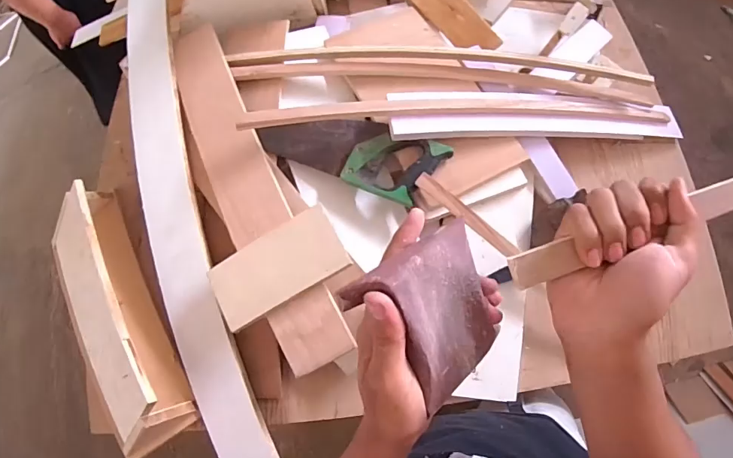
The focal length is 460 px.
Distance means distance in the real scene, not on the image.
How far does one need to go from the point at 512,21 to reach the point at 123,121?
84.9cm

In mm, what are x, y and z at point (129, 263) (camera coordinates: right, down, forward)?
(-451, 49, 791)

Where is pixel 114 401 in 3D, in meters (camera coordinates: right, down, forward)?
(-0.431, 0.261, 0.646)

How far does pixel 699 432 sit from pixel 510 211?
968 mm

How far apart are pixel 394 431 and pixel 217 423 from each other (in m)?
0.46

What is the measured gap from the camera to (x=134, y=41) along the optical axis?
2.599 ft

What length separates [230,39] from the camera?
2.771 ft

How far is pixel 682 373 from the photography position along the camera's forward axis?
131.0 centimetres

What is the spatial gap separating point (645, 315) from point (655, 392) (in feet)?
0.25

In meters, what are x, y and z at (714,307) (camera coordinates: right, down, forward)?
(0.629, 0.126, 0.659)

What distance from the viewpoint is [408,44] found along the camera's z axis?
30.57 inches

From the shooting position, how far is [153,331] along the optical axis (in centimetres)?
74.0

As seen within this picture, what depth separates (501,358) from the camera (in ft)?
2.12

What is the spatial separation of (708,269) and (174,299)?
941 millimetres

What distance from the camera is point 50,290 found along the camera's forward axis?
1588 millimetres

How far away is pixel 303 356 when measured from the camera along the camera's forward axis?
2.054ft

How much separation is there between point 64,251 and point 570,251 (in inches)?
34.37

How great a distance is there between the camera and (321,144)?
738mm
